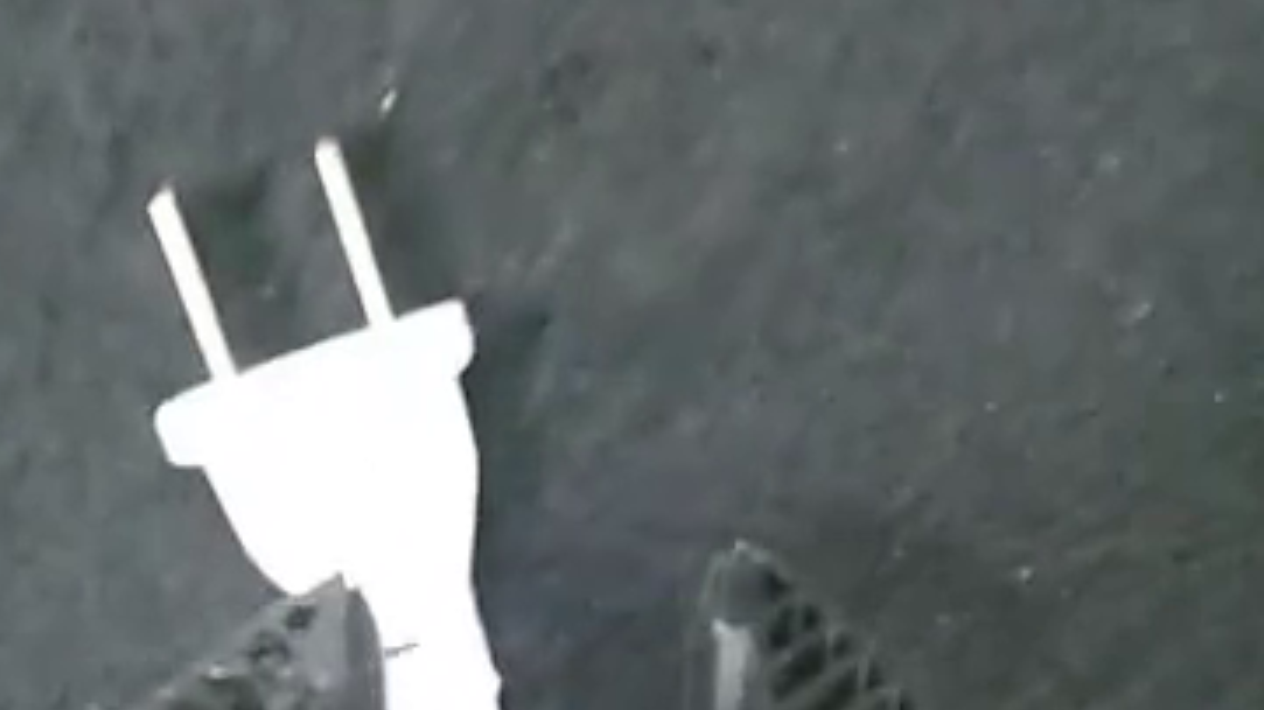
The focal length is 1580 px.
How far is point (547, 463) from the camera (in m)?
0.130
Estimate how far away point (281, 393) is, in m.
0.124
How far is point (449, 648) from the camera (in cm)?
12.5
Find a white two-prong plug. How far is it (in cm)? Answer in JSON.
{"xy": [334, 445], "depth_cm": 12.3}
